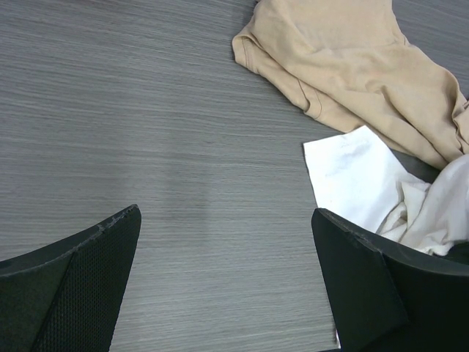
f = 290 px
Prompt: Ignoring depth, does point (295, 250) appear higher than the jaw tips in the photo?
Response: No.

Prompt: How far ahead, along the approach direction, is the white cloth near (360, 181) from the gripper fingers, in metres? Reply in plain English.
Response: The approach depth from the fingertips to the white cloth near (360, 181) is about 0.16 metres.

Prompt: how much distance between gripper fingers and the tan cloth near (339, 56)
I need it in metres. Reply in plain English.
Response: The separation between the fingertips and the tan cloth near (339, 56) measures 0.29 metres.

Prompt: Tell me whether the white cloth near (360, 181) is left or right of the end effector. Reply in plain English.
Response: In the photo, the white cloth near (360, 181) is found to the right of the gripper.

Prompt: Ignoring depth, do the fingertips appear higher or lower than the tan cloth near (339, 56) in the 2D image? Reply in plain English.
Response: In the 2D image, the fingertips appear lower than the tan cloth near (339, 56).

